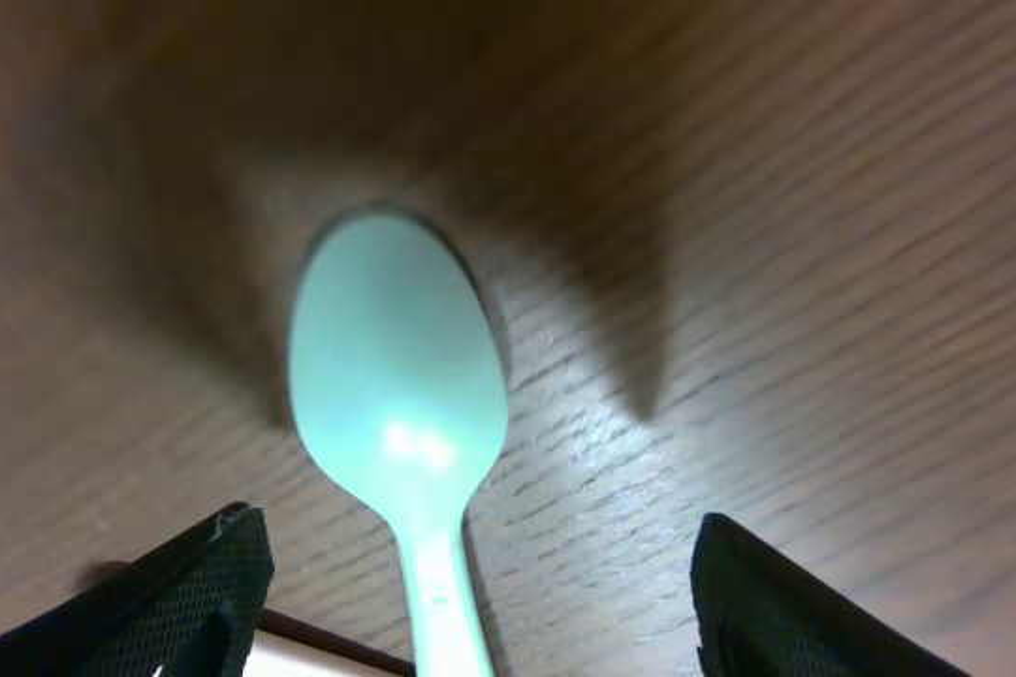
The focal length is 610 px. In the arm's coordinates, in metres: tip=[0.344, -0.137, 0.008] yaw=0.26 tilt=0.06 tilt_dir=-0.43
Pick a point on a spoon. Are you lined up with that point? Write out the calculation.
Spoon: pixel (396, 373)
Where the gripper would land: (468, 505)
Offset right in the image ≈ -0.011 m
Offset up in the image ≈ 0.027 m
Image right, in the arm's axes = (cos(yaw), sin(yaw)) = (cos(0.26), sin(0.26)) = (0.966, 0.257)
Image up, in the arm's axes = (-sin(yaw), cos(yaw)) = (-0.257, 0.966)
Move = offset right × image right + offset up × image up = -0.011 × (0.966, 0.257) + 0.027 × (-0.257, 0.966) = (-0.018, 0.023) m
Target = tip + move = (0.344, -0.137) + (-0.018, 0.023) = (0.326, -0.114) m
Length of the move = √((-0.018)² + 0.023²) = 0.029 m
Lined up (within 0.02 m)? 0.029 ≥ 0.02, so no
